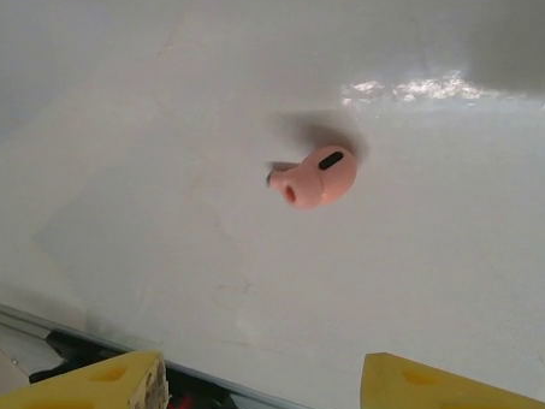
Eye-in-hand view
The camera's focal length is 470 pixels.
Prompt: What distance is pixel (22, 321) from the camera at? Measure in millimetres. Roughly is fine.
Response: Roughly 448 mm.

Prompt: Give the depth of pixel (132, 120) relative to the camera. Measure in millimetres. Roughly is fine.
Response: About 170 mm from the camera.

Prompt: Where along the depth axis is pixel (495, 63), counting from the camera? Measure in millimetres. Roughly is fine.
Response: The camera is 103 mm from pixel (495, 63).

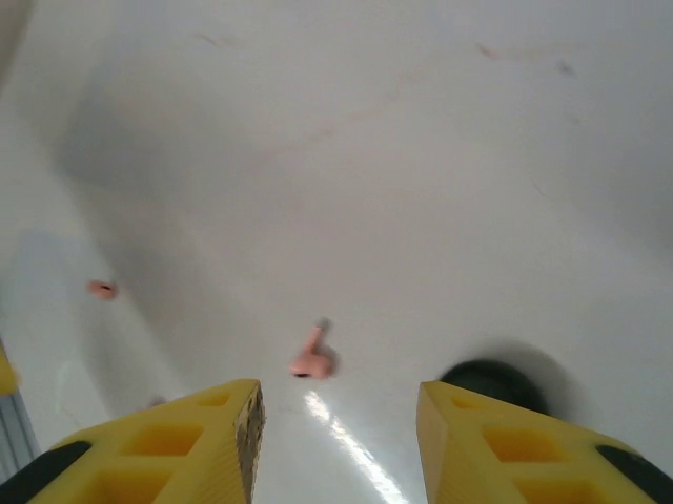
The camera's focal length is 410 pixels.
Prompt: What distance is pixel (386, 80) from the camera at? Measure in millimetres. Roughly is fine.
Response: Roughly 239 mm.

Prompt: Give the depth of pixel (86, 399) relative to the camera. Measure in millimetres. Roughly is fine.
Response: About 364 mm from the camera.

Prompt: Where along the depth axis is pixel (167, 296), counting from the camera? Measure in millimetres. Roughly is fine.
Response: The camera is 321 mm from pixel (167, 296).

